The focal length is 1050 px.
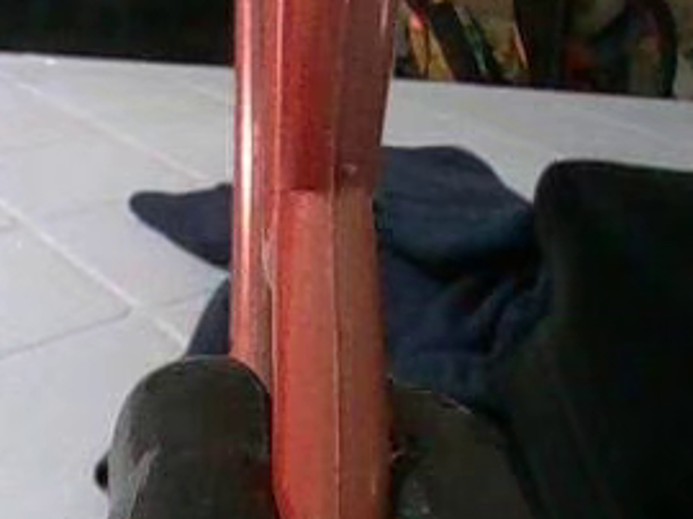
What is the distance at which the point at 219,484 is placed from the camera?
0.225ft

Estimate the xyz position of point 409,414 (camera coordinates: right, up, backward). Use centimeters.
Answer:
(0.5, -1.2, -7.9)

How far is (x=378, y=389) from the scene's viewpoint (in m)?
0.074

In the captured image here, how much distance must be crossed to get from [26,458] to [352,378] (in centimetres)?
24.9

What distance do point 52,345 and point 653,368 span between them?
0.223 meters

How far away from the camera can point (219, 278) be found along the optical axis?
0.435 meters

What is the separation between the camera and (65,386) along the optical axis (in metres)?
0.341

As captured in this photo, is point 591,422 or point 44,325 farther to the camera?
point 44,325

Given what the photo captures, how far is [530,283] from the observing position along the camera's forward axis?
29.9 cm

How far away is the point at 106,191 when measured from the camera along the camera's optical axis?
1.752 feet

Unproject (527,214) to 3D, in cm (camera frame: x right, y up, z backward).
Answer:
(5.2, 1.3, -31.7)

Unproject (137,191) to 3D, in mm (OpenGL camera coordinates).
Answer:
(-108, 35, -537)

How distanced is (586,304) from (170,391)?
0.163 meters

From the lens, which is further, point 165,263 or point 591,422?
point 165,263

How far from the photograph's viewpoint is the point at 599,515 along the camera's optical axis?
7.72 inches

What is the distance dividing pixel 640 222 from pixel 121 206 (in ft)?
1.020

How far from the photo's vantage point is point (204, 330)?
333mm

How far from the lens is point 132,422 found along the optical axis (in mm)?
81

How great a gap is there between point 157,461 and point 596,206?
0.204 meters
